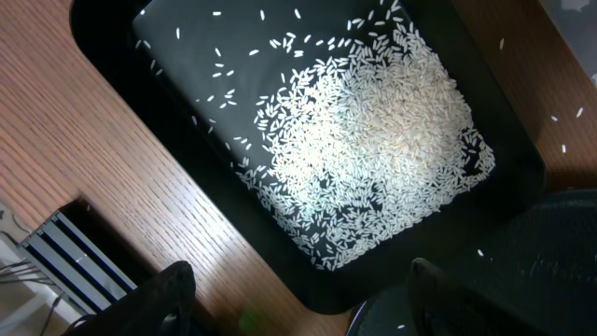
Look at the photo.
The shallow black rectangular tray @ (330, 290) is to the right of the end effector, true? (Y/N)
Y
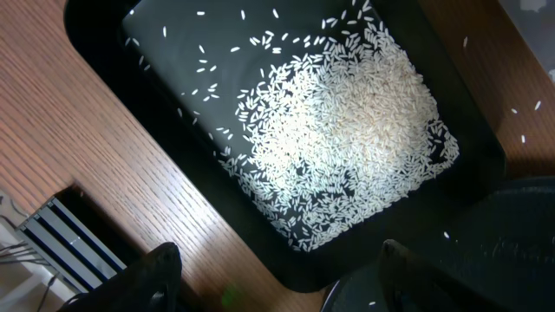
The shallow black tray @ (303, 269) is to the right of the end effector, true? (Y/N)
Y
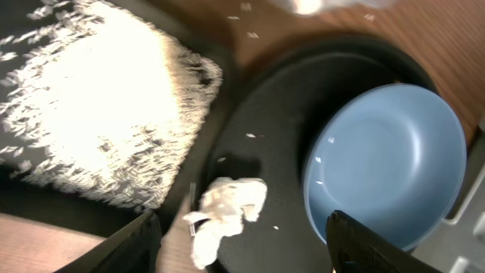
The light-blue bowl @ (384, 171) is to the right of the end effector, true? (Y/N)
Y
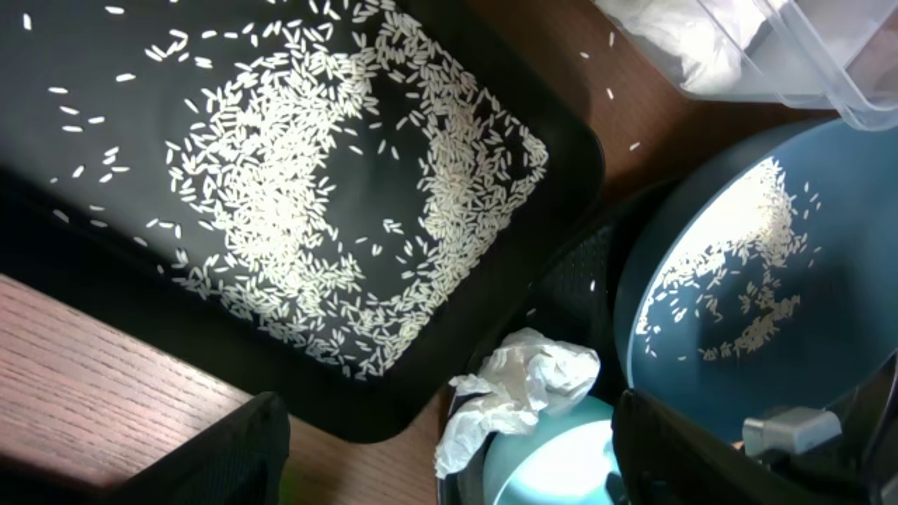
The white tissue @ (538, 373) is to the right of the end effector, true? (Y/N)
Y
